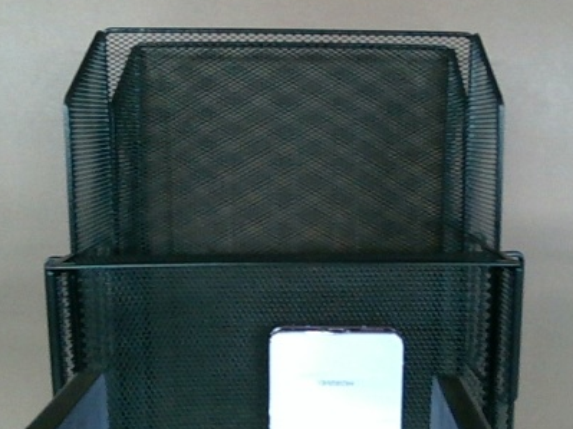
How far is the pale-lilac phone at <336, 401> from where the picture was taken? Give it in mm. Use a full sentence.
The distance between the lens and the pale-lilac phone at <336, 401> is 313 mm.
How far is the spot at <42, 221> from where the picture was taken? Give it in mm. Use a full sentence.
The distance between the lens and the spot at <42, 221> is 443 mm.
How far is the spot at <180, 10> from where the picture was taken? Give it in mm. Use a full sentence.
The distance between the lens and the spot at <180, 10> is 417 mm.
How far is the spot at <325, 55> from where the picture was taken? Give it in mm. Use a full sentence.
The distance between the lens and the spot at <325, 55> is 419 mm.
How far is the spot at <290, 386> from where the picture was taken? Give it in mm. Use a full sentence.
The distance between the lens and the spot at <290, 386> is 313 mm.
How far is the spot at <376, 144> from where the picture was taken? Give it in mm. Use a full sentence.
The distance between the lens and the spot at <376, 144> is 428 mm.
